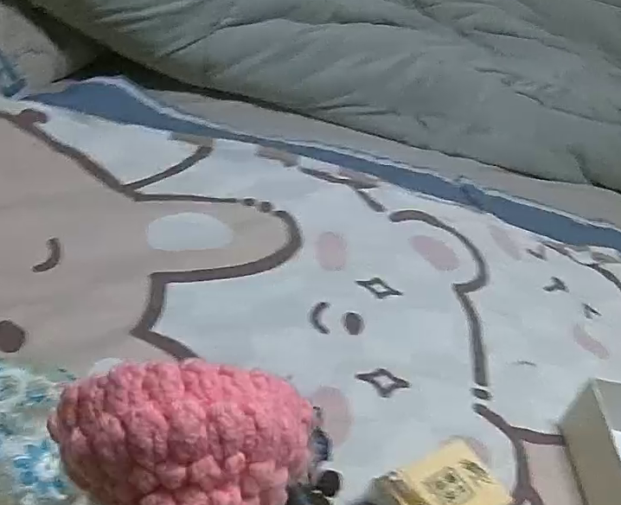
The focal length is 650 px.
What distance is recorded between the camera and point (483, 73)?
0.846 m

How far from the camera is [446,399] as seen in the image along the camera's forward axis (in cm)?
43.7

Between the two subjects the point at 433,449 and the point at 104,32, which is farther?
the point at 104,32

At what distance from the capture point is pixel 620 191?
0.921m

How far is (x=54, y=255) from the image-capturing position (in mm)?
439

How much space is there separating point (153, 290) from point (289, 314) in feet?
0.319

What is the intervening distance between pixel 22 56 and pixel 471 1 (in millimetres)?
722

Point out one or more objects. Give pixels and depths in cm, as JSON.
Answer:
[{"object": "crocheted doll", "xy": [188, 446], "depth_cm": 12.5}, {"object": "bear-print blanket", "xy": [50, 248], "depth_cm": 44.5}, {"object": "gold-wrapped packet", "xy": [444, 497], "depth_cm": 33.3}]

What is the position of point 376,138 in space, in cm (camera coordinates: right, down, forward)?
(8.5, -14.4, 80.3)

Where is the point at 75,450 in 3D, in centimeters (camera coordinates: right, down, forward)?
(-5.1, 4.3, 13.0)

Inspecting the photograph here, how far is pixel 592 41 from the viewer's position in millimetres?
1055

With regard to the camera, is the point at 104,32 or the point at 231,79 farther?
the point at 231,79

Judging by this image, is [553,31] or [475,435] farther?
[553,31]

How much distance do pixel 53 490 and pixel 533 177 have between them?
0.759 m

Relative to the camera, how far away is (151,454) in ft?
0.408

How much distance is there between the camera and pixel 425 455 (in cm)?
38.8

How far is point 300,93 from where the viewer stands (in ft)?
2.503

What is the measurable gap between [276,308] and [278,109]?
0.395 m
